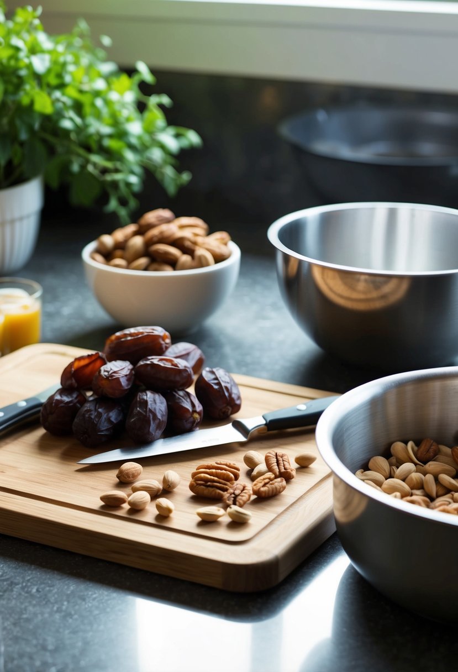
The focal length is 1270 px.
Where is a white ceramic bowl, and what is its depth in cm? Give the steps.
Location: (162, 292)
Endpoints: (93, 292), (230, 292)
Span in pixels = 230 - 93 = 137 px
True span: about 12.0 cm
Depth = focal length * true span / span in pixels = 1270 * 12.0 / 137 = 111.2 cm
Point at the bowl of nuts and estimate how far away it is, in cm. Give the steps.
Location: (162, 271)
Endpoints: (86, 273), (239, 269)
Span in pixels = sqrt((239 - 86)^2 + (273 - 269)^2) = 153 px
True span: about 13.5 cm
Depth = focal length * true span / span in pixels = 1270 * 13.5 / 153 = 112.1 cm
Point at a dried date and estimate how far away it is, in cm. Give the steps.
Location: (136, 343)
Endpoints: (103, 350), (170, 337)
Span in pixels = sqrt((170 - 103)^2 + (350 - 337)^2) = 68 px
True span: about 5.2 cm
Depth = focal length * true span / span in pixels = 1270 * 5.2 / 68 = 97.1 cm
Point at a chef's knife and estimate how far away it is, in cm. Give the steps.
Location: (221, 432)
Endpoints: (78, 463), (336, 398)
Span in pixels = sqrt((336 - 78)^2 + (463 - 398)^2) = 266 px
True span: about 19.4 cm
Depth = focal length * true span / span in pixels = 1270 * 19.4 / 266 = 92.6 cm
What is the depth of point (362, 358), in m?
1.01
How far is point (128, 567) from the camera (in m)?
0.82
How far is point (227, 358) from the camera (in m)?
1.10
